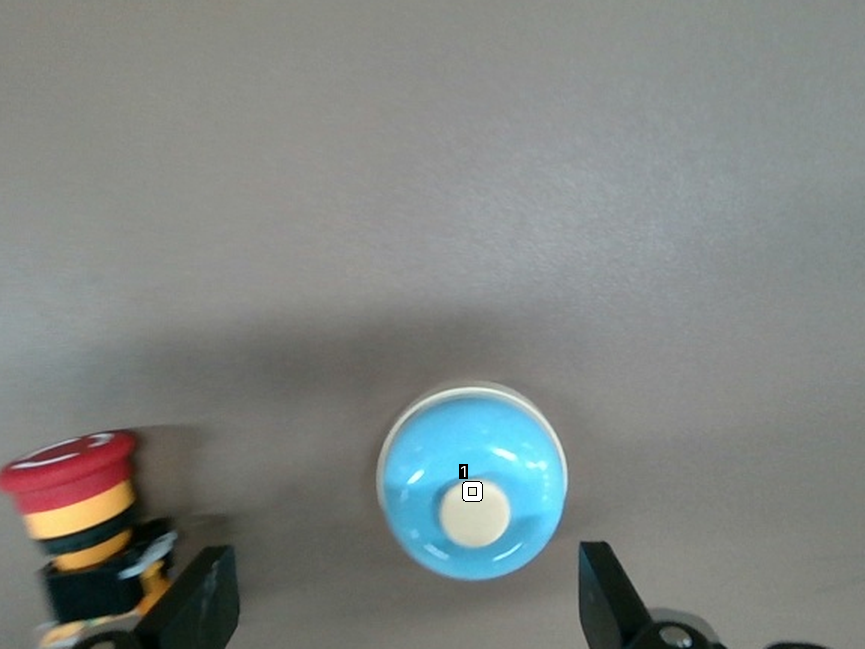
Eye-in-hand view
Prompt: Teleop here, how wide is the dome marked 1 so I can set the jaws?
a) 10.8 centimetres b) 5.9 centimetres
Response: b

